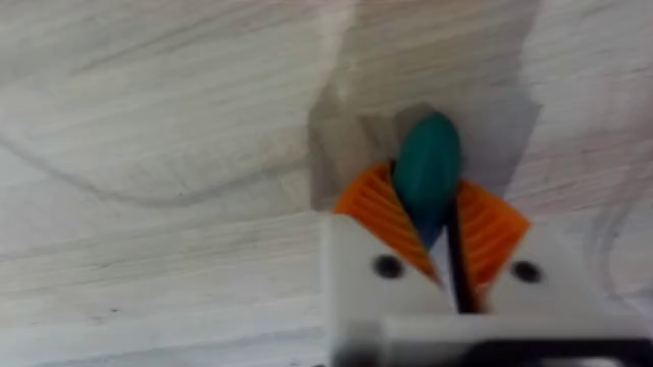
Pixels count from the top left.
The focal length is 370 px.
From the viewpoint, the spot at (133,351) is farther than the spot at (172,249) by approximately 5.8cm.
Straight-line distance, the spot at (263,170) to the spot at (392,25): 9.0cm.
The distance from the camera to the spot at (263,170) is 18.9cm.
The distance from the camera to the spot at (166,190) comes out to 19.6cm.
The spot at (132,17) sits 14.8cm from the camera.
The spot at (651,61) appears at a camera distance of 15.9cm.
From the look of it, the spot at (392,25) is 15.0cm from the camera.
